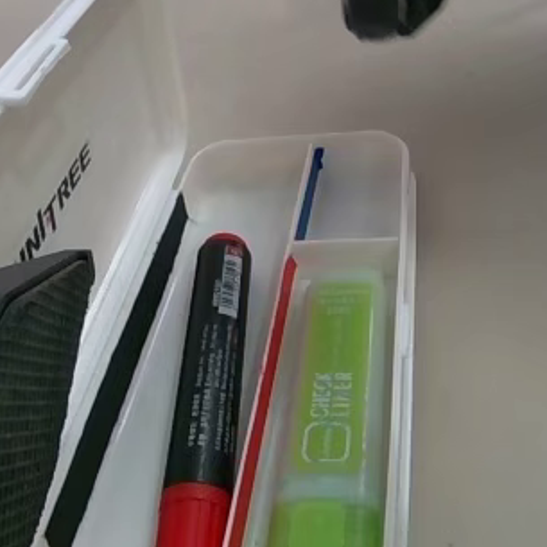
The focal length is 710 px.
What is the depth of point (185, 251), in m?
0.263
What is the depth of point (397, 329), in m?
0.207
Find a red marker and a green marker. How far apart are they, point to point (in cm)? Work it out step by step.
Red marker: at (196, 461), depth: about 18.3 cm
Green marker: at (329, 504), depth: about 16.4 cm
Offset across the image: about 3.3 cm
Depth offset = 18.3 - 16.4 = 1.9 cm
Total distance = sqrt(offset across the image^2 + depth offset^2) = sqrt(3.3^2 + 1.9^2) = 3.8 cm
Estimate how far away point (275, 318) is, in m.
0.214
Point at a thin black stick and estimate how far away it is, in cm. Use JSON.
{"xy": [119, 379], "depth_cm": 21.9}
